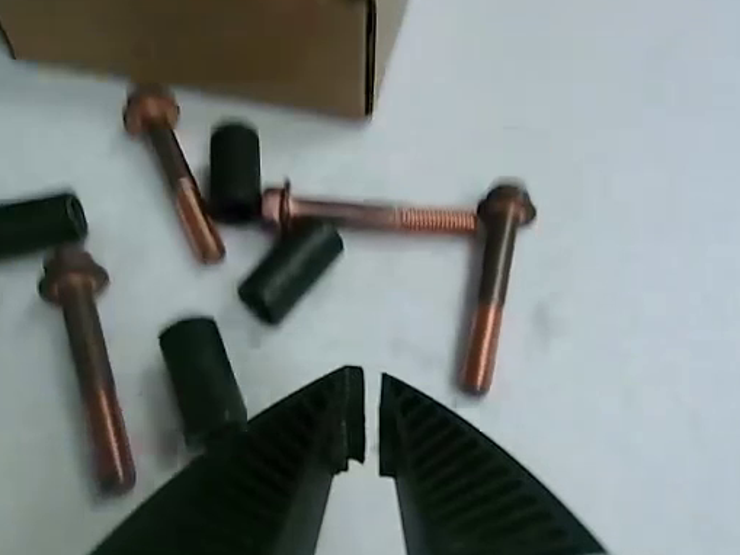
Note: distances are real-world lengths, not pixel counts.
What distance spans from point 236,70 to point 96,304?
9.7 cm

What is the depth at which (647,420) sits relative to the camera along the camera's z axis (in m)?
0.189

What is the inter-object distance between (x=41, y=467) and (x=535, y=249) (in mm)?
162

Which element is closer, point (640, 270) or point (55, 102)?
point (640, 270)

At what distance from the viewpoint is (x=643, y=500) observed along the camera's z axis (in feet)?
0.579

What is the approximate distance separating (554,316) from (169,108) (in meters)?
0.152

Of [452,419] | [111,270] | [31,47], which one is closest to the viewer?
[452,419]

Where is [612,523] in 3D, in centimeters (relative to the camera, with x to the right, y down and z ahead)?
(6.4, 6.5, 17.3)

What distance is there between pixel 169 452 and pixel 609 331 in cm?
13.5

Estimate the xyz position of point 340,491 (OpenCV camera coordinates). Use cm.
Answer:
(-0.8, 5.8, 17.7)

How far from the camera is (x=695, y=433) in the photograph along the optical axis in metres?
0.187

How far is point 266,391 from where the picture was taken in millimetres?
192

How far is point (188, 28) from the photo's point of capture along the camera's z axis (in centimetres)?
22.8

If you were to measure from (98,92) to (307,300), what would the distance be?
0.124m

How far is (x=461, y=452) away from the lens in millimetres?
107

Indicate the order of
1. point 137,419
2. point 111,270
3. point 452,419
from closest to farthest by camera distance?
point 452,419, point 137,419, point 111,270

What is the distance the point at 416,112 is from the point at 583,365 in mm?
115

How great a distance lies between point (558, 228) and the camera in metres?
0.224

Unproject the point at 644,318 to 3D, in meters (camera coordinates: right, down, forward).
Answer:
(0.086, 0.013, 0.206)

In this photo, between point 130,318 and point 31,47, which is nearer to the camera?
point 130,318

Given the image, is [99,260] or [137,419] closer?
[137,419]

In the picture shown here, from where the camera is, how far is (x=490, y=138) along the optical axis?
24.6 centimetres

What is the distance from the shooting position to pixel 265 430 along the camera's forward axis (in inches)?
4.45
